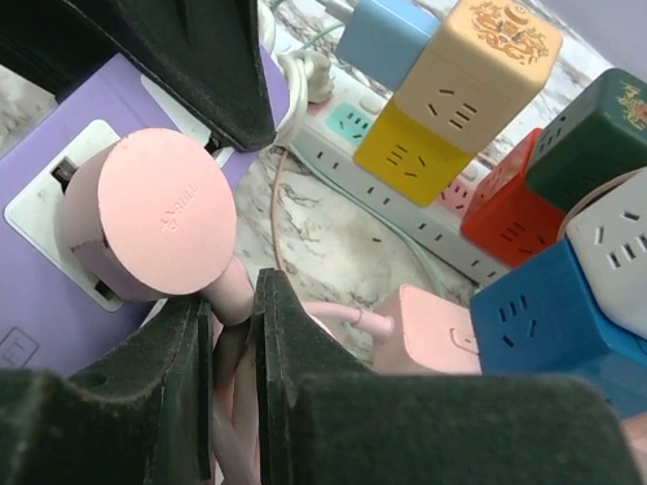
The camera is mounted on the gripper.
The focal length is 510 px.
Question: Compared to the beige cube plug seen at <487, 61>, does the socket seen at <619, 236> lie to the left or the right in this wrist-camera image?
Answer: Right.

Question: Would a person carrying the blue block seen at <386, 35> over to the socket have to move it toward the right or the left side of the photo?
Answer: Right.

